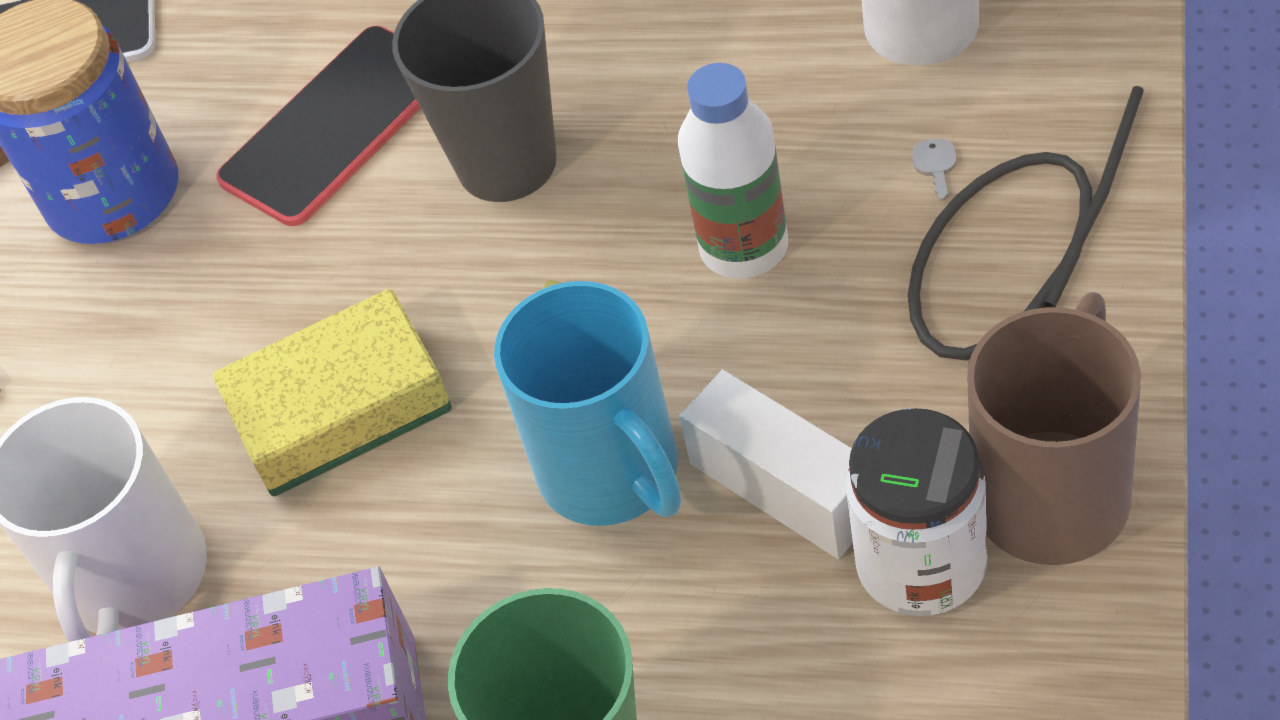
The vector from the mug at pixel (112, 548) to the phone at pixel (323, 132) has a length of 0.33 meters.
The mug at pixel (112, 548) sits 1.02 meters from the camera.
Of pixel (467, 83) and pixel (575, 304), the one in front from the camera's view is pixel (575, 304).
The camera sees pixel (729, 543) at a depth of 1.06 meters.
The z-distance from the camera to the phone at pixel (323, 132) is 1.26 meters.
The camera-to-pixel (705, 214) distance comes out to 1.12 meters.
